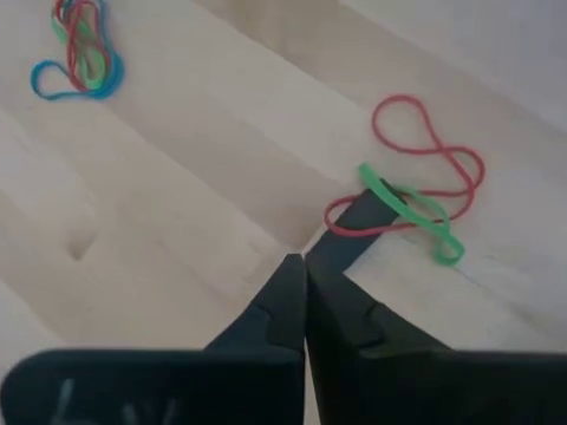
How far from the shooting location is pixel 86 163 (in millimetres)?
256

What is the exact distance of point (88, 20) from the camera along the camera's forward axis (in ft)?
0.870

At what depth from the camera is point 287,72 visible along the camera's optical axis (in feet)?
0.787

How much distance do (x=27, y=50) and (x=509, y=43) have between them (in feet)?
1.059

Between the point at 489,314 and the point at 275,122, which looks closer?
the point at 489,314

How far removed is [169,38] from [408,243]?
8.01 inches

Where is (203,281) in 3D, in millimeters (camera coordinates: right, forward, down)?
(-50, 236, 43)

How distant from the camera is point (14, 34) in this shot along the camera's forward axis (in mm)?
275

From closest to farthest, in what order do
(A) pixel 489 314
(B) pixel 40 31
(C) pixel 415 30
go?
(A) pixel 489 314 → (C) pixel 415 30 → (B) pixel 40 31

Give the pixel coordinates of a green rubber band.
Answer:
(388, 198)

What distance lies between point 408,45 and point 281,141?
0.306 ft

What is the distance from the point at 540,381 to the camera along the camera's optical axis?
0.116ft

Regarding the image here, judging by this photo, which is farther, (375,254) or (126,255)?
(126,255)

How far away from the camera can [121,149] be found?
0.830 ft

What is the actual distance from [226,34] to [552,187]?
21.2 cm

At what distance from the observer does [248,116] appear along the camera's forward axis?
241 mm

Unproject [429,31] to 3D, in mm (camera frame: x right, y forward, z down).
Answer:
(86, 229, -107)

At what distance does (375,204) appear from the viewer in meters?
0.211
